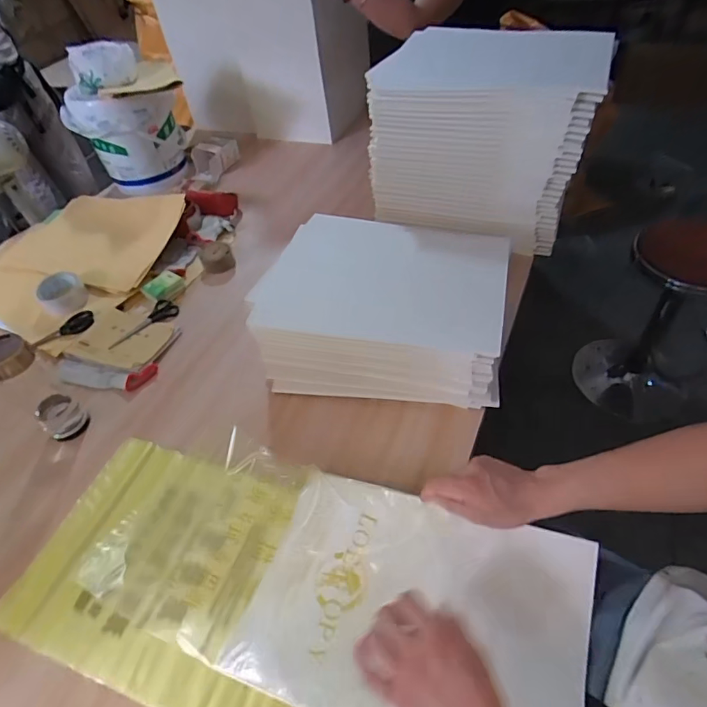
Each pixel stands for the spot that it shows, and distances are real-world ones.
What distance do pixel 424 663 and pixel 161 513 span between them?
1.371 feet

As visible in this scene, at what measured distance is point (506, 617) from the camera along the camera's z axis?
523 mm

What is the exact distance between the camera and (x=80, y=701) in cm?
54.6

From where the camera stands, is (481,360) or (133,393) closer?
(481,360)

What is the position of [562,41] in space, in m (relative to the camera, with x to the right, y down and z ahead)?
(0.376, -0.561, 0.852)

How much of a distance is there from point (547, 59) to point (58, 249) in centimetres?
111.2

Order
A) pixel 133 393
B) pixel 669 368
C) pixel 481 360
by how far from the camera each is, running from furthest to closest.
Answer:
pixel 669 368, pixel 133 393, pixel 481 360

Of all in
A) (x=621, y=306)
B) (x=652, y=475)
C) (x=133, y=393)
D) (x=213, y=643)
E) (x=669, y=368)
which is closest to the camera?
(x=652, y=475)

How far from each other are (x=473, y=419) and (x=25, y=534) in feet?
2.24

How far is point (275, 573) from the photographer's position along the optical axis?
0.56 m

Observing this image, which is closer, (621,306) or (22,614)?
(22,614)

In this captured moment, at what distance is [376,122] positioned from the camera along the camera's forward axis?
0.91 m

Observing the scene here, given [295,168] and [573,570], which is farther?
[295,168]

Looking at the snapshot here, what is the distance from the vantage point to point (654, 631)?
0.47 m

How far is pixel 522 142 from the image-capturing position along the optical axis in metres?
0.82

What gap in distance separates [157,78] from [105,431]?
824 millimetres

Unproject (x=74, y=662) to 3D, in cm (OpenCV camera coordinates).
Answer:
(-33.3, 36.8, 56.5)

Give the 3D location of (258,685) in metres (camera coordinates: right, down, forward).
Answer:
(-0.101, 0.353, 0.503)

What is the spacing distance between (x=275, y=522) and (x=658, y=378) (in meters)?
1.57

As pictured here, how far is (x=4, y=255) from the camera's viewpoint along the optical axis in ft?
3.50

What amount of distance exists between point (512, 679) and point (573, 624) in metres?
0.09

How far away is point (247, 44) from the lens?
1.48 meters

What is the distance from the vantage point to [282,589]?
55.0cm
